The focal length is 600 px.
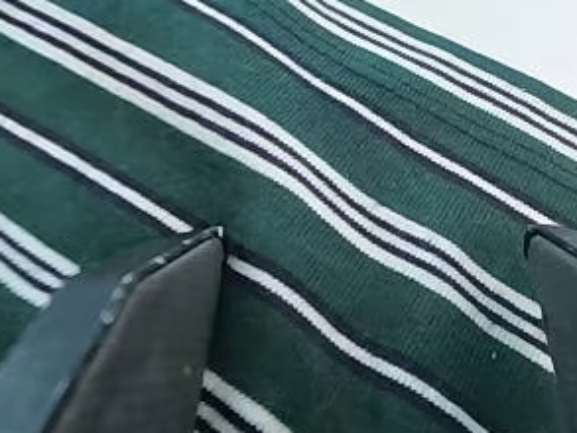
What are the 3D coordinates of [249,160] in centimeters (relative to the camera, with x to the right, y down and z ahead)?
(-0.6, -0.9, 10.2)

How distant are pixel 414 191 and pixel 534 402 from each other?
3.9cm

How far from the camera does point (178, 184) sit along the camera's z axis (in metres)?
0.101

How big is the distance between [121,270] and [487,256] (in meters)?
0.058

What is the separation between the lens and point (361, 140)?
0.348 feet

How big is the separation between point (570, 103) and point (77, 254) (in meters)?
0.094

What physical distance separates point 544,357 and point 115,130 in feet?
0.259

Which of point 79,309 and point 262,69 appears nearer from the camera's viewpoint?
point 79,309

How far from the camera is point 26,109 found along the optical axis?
0.105 metres

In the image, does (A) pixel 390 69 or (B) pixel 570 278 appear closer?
(B) pixel 570 278

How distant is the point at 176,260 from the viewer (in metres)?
0.079

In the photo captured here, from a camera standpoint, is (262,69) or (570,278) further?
(262,69)

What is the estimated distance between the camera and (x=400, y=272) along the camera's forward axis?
95 millimetres

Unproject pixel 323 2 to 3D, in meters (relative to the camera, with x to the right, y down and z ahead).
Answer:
(0.007, -0.043, 0.122)

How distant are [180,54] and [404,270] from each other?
5.5cm

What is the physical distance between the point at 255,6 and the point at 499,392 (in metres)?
0.083

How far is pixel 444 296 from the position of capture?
0.307ft

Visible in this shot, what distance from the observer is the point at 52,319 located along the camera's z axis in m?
0.066

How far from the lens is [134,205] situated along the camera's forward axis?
9.9cm

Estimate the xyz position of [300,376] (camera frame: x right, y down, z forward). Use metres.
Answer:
(0.002, 0.024, 0.088)

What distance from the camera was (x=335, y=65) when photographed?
113 mm
